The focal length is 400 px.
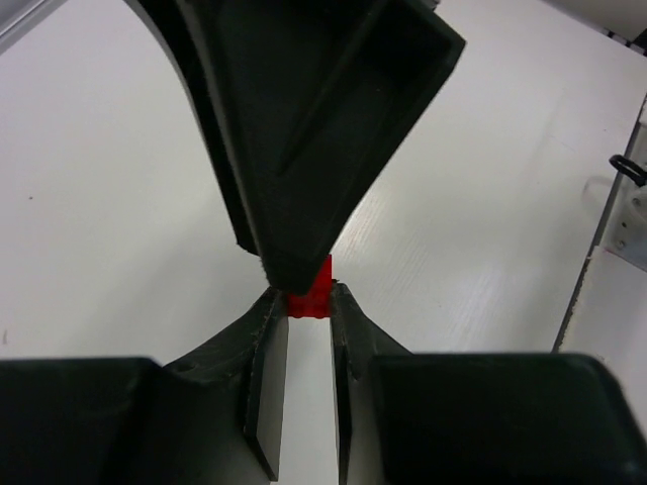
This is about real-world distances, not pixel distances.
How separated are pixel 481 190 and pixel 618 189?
181 millimetres

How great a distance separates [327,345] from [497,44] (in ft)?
1.542

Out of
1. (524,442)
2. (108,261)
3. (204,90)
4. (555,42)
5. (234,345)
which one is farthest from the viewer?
(555,42)

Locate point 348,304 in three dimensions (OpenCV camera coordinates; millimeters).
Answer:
(6, 18, 118)

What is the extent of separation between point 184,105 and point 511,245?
409mm

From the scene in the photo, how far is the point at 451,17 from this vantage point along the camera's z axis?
21.69 inches

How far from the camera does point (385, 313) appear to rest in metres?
0.408

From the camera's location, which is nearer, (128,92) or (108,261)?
(108,261)

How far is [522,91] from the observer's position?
52.3 centimetres

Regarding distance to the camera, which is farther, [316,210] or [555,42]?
[555,42]

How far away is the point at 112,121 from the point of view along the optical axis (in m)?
0.441

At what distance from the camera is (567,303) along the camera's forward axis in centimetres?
43.6

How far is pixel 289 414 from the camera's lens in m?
0.368

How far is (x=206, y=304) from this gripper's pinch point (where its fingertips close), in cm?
26.9

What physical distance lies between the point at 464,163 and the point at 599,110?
225 millimetres

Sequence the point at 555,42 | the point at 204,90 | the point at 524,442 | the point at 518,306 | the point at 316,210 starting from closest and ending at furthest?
1. the point at 524,442
2. the point at 316,210
3. the point at 204,90
4. the point at 518,306
5. the point at 555,42

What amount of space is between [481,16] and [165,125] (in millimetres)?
459

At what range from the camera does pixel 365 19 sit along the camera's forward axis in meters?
0.091

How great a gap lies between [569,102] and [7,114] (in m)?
0.685

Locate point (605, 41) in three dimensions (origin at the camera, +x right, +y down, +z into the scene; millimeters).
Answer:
(406, -294, 574)

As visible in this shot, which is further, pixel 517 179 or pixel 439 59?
pixel 517 179

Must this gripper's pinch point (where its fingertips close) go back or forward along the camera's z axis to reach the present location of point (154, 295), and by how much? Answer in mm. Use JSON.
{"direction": "forward", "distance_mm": 238}

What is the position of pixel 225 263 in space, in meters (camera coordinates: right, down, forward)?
(-0.104, 0.021, 0.405)

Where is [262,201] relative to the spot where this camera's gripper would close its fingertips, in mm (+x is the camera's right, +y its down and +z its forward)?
(-10, -29, -47)

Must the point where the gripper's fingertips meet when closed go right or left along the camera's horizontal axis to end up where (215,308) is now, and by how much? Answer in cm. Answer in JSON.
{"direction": "left", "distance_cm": 10.3}

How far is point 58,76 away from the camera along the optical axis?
1.479 feet

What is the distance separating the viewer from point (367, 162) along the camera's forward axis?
109 mm
